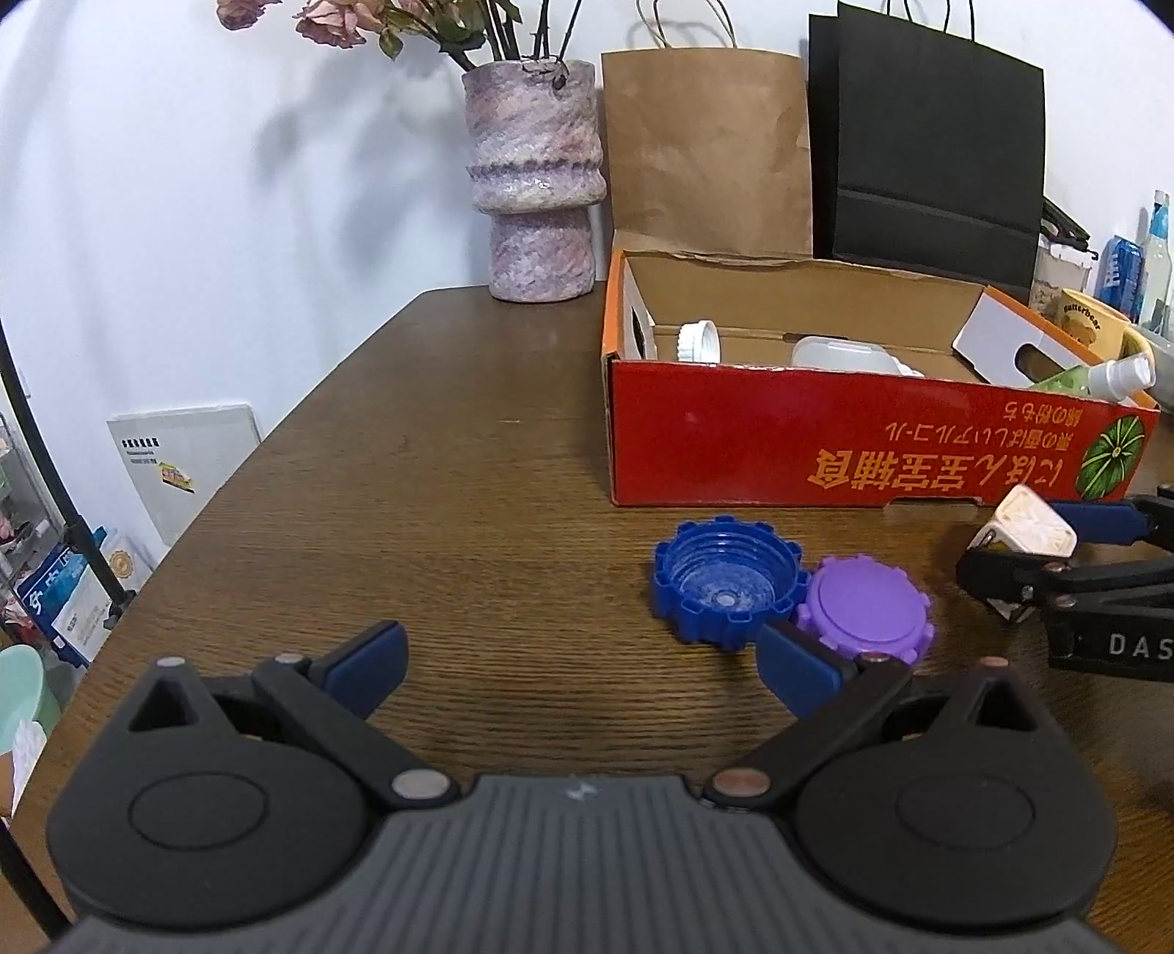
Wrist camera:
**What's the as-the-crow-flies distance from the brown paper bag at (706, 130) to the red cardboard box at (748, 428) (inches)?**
15.7

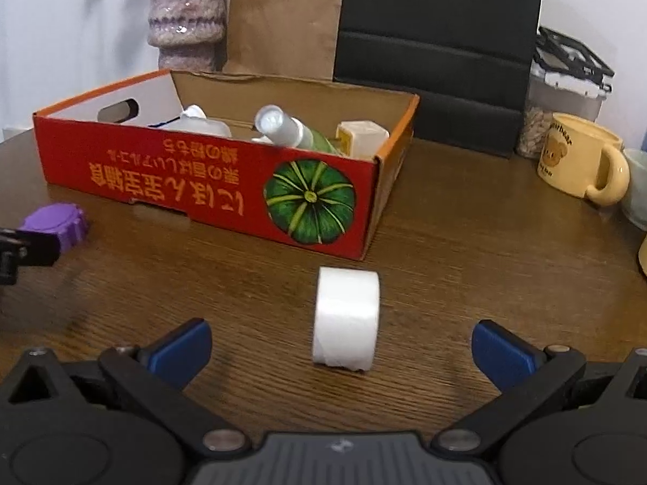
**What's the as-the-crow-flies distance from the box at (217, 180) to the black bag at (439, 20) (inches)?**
14.2

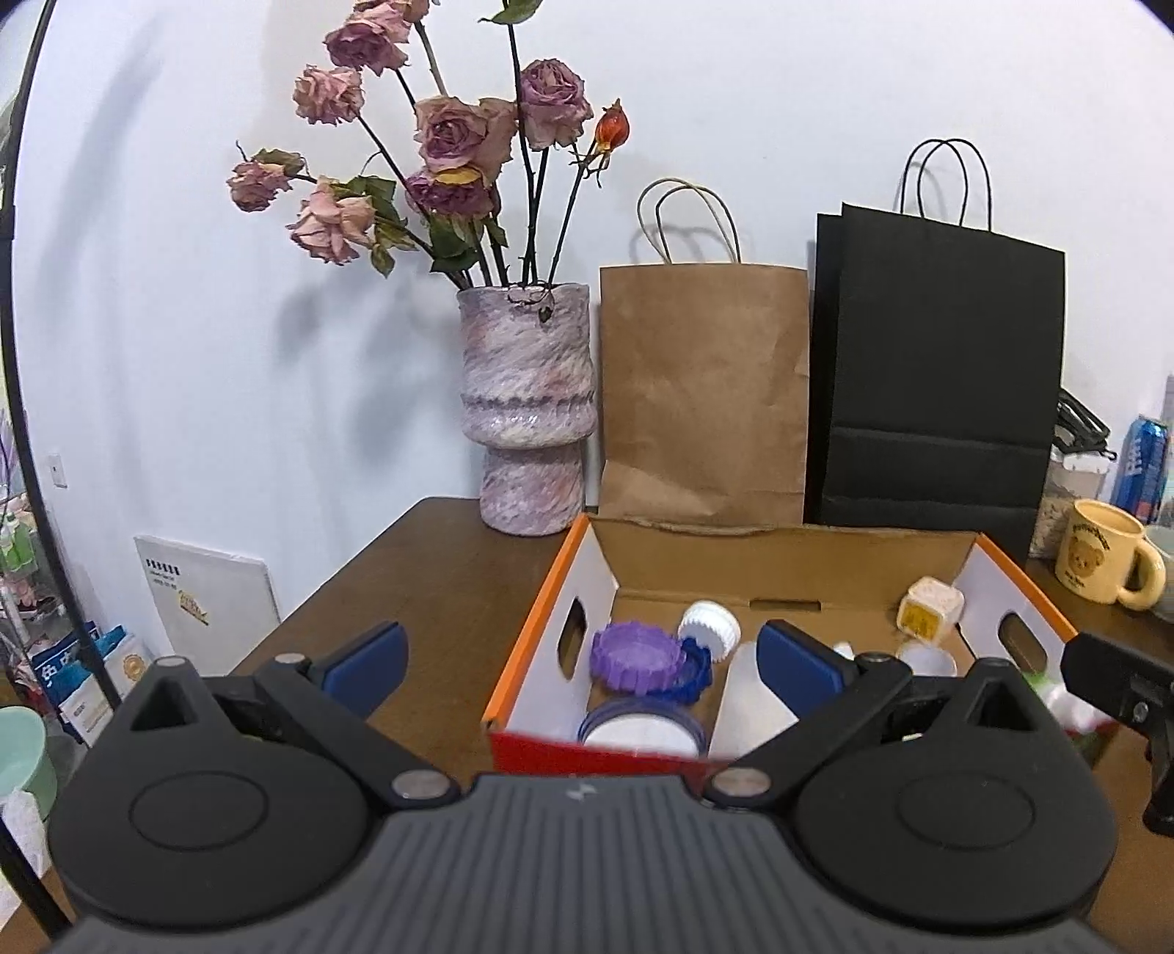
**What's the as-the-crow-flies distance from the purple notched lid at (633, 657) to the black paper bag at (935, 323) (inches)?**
15.3

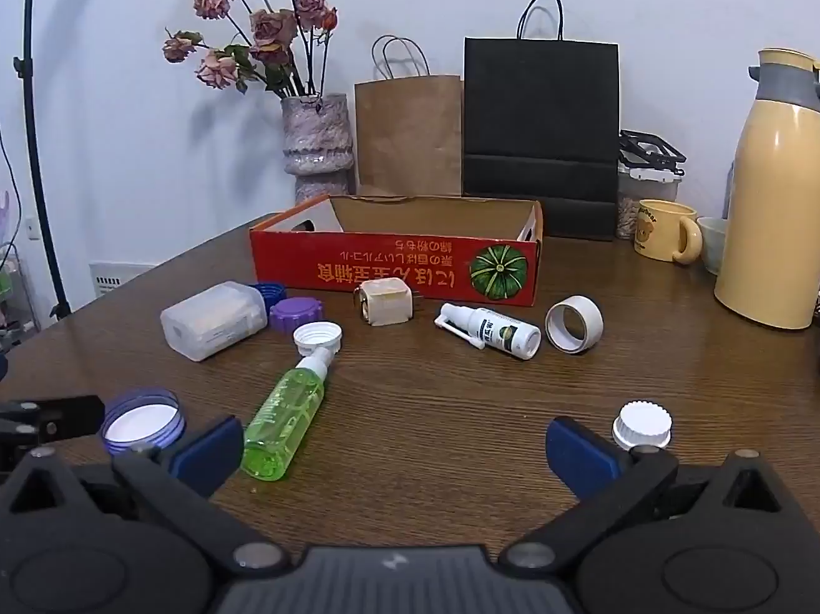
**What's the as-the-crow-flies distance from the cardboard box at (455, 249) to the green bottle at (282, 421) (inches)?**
10.5

